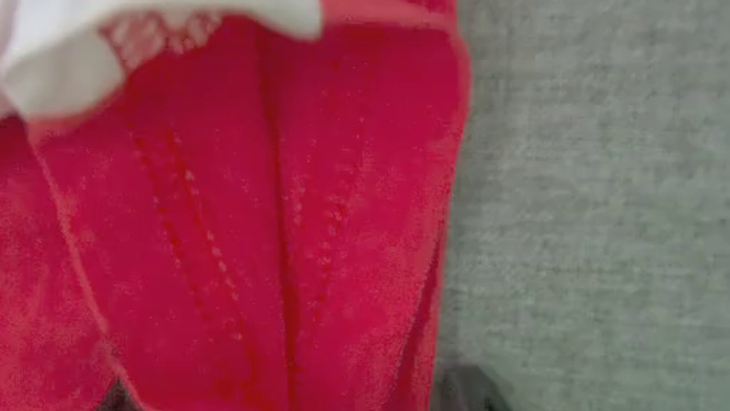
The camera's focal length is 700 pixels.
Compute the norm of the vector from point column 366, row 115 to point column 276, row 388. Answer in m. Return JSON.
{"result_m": 0.037}
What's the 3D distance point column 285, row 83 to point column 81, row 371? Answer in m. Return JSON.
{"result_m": 0.051}
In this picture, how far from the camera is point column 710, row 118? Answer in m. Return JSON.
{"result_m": 0.093}
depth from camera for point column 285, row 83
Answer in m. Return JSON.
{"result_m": 0.093}
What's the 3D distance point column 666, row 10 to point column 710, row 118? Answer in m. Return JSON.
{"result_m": 0.015}
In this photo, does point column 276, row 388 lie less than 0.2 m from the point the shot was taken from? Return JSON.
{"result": true}
